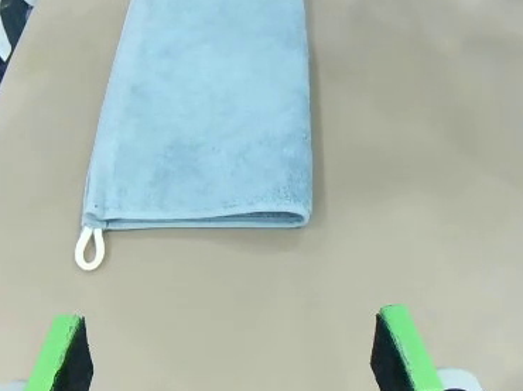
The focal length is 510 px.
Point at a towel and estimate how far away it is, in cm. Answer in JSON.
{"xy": [202, 139], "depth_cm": 41.0}
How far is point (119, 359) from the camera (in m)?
0.319
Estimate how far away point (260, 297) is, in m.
0.341
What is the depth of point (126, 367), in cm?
31.6
